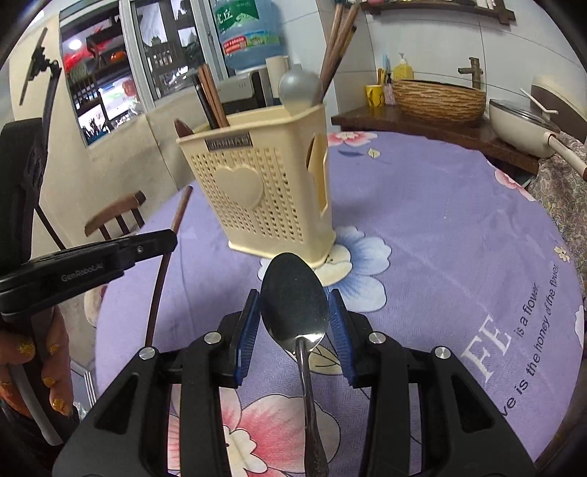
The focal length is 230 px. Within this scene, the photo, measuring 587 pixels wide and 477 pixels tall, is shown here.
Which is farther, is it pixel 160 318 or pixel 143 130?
pixel 143 130

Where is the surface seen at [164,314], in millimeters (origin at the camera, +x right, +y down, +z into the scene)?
(-149, 91, 221)

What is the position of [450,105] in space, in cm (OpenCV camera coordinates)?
(49.0, -40.7, 48.4)

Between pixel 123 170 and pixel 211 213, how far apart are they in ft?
2.424

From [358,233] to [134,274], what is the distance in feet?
1.100

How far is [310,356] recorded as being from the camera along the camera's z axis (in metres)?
0.165

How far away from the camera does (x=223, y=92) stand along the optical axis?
802 millimetres

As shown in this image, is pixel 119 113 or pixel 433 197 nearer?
pixel 433 197

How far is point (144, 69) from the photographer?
62.0 cm

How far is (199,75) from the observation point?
207mm

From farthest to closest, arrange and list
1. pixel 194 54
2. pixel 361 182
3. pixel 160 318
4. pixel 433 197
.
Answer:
pixel 194 54 > pixel 361 182 > pixel 433 197 > pixel 160 318

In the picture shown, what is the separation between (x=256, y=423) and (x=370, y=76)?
1.277 m

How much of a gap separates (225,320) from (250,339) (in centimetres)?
1.4

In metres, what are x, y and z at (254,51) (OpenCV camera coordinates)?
(-0.155, -0.745, 0.674)

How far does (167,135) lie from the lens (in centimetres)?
82.4

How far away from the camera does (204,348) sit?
6.9 centimetres

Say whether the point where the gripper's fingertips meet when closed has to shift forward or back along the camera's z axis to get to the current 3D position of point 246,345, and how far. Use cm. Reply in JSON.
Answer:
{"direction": "back", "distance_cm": 4.8}

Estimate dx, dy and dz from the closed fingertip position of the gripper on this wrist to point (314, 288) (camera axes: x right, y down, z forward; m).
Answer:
(0.011, -0.009, -0.009)

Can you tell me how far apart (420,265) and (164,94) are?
1165 mm

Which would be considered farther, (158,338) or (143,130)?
(143,130)

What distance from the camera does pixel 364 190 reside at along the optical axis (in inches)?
12.98

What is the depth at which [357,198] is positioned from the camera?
317 mm

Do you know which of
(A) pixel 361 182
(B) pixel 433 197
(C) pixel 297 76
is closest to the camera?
(C) pixel 297 76

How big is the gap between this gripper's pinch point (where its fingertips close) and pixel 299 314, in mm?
17

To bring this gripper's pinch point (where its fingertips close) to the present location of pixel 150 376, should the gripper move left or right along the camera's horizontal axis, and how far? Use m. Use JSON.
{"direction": "left", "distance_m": 0.047}

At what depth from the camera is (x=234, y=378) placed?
62 mm

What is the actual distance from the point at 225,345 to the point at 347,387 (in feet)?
0.380
